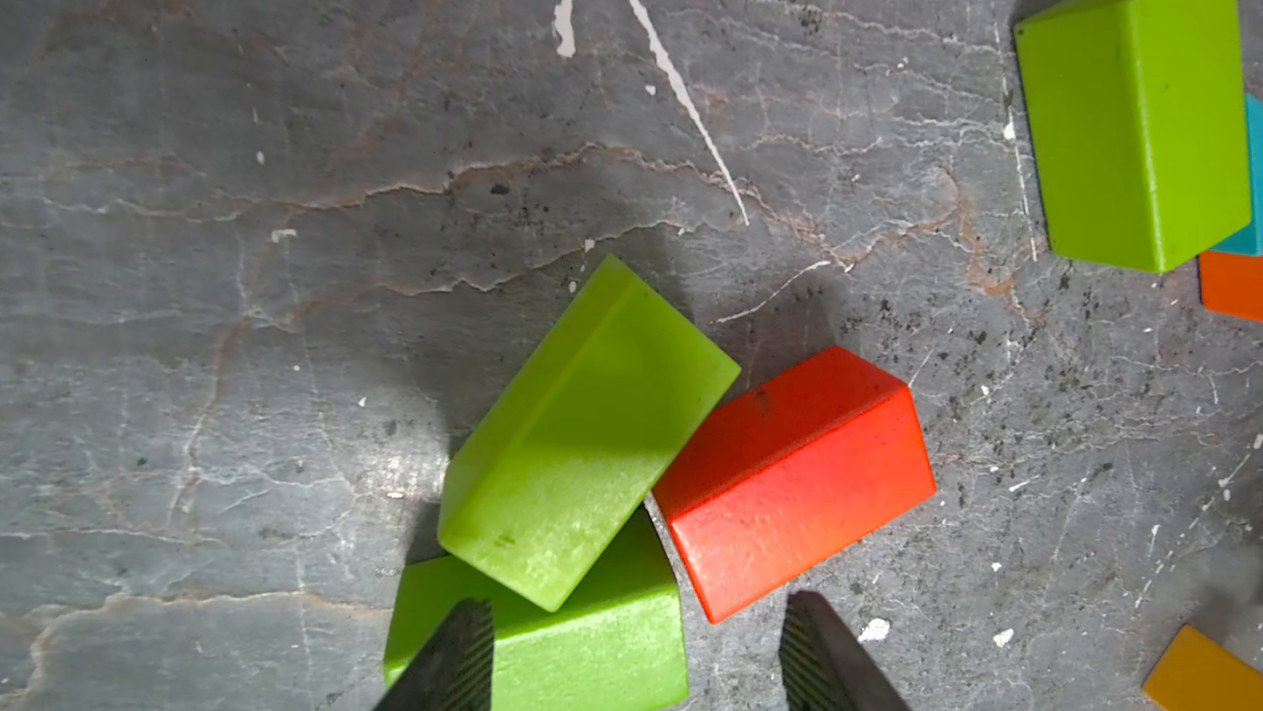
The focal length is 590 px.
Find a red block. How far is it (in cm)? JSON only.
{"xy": [806, 464], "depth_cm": 12.6}
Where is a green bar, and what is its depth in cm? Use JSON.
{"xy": [590, 664], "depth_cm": 12.3}
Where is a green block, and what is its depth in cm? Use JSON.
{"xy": [1131, 71], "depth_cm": 12.5}
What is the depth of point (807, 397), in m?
0.138
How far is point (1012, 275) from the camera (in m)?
0.164
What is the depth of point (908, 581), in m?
0.179
